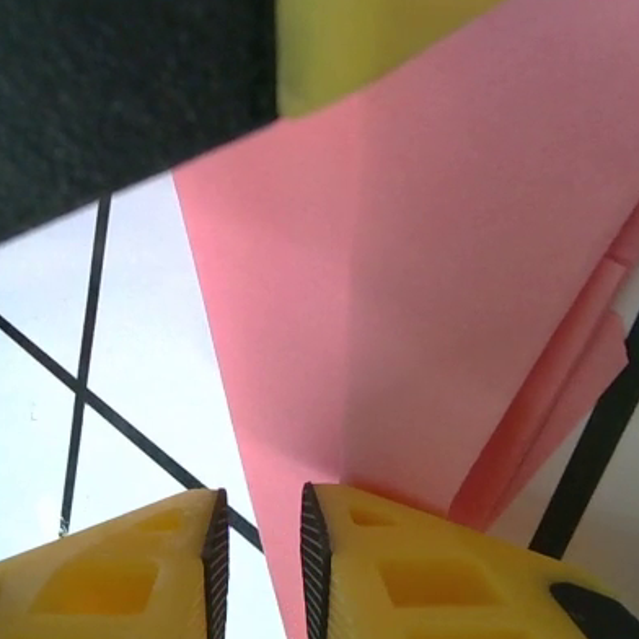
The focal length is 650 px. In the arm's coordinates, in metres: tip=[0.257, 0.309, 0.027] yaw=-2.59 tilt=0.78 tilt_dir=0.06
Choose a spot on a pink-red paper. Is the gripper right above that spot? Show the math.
Pink-red paper: pixel (418, 250)
Going straight down, the gripper lands at: (332, 482)
Offset right in the image: about 0.016 m
Offset up in the image: about 0.039 m
Image right, in the arm's axes = (cos(yaw), sin(yaw)) = (cos(-2.59), sin(-2.59)) = (-0.852, -0.524)
Image up, in the arm's axes = (-sin(yaw), cos(yaw)) = (0.524, -0.852)
Move = offset right * image right + offset up * image up = 0.016 * (-0.852, -0.524) + 0.039 * (0.524, -0.852) = (0.007, -0.042) m
Target = tip + move = (0.257, 0.309) + (0.007, -0.042) = (0.264, 0.267) m
Distance to move = sqrt(0.007^2 + (-0.042)^2) = 0.043 m
Lined up (within 0.02 m)? 0.043 >= 0.02, so no
